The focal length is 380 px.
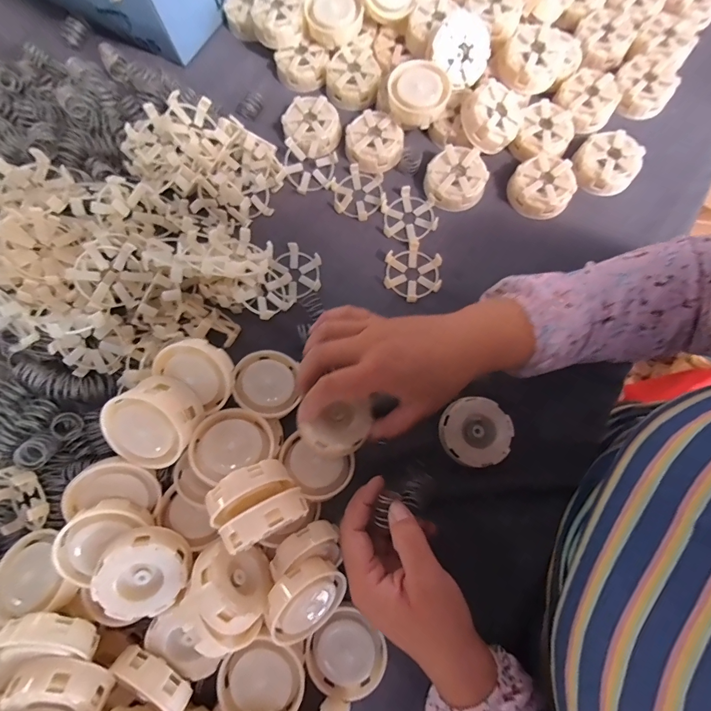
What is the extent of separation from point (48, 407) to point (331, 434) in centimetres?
26.6

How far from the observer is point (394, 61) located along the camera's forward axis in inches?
17.84

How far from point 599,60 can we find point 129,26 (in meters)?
0.574

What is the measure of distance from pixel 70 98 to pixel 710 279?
0.608 meters

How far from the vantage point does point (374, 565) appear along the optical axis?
0.911 ft

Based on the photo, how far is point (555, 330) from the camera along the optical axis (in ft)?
0.970

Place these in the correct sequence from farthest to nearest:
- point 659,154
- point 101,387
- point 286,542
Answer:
point 659,154
point 101,387
point 286,542

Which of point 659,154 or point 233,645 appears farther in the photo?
point 659,154

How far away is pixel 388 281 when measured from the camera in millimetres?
404

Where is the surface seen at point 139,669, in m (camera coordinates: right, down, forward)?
(-0.163, 0.237, 0.284)

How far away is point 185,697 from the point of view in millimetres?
291

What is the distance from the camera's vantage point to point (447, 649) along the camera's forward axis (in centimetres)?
25.3

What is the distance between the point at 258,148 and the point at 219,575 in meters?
0.391

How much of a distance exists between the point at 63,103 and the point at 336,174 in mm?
288

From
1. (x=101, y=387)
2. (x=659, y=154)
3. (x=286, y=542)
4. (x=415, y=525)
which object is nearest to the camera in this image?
(x=415, y=525)

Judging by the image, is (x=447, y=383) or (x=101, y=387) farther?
(x=101, y=387)

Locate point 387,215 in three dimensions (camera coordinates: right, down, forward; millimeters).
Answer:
(36, -160, 429)

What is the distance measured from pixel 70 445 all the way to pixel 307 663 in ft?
0.949

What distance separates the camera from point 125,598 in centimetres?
29.0

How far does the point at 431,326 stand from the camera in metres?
0.314

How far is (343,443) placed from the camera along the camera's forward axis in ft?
1.063

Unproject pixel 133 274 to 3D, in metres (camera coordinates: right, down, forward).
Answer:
(-0.212, -0.078, 0.360)

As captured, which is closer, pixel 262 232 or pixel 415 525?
pixel 415 525
